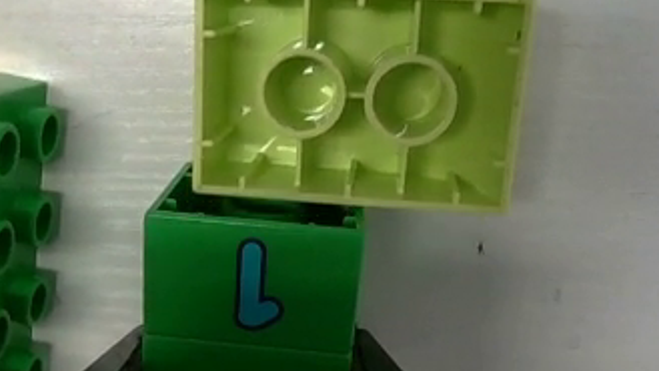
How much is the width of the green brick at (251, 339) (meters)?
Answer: 0.022 m.
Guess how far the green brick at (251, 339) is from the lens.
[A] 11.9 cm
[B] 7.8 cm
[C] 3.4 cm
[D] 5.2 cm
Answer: A
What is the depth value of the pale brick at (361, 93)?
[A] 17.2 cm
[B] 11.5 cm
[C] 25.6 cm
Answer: B
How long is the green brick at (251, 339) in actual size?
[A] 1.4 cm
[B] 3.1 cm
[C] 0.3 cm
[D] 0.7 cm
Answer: B
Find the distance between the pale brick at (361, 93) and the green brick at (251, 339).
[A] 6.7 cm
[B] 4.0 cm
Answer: B
